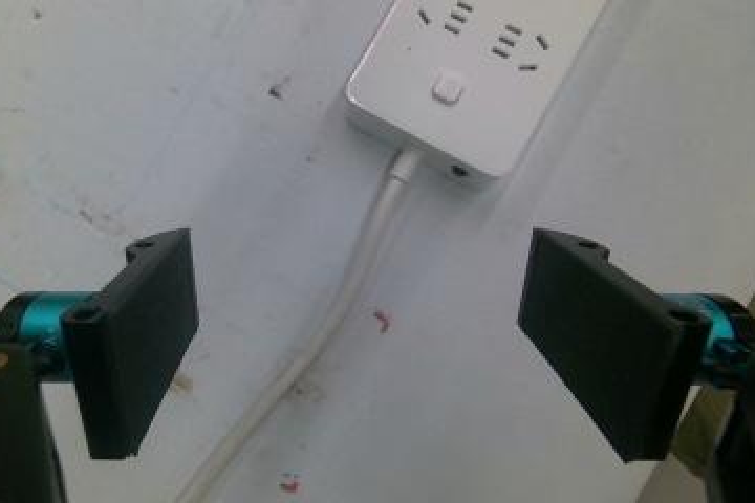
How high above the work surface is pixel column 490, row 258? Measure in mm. 0 millimetres
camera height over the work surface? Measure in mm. 236 millimetres
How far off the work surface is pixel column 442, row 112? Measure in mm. 29 millimetres
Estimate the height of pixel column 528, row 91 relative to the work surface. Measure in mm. 28 millimetres
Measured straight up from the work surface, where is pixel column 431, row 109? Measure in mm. 29 millimetres
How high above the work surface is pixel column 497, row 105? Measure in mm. 29 millimetres
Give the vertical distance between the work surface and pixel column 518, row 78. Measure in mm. 28 millimetres
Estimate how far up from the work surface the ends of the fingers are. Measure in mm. 122 millimetres
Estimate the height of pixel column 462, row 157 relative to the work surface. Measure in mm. 29 millimetres
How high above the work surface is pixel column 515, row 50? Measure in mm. 28 millimetres
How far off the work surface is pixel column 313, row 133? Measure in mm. 0 millimetres
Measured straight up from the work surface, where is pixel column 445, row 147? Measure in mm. 29 millimetres
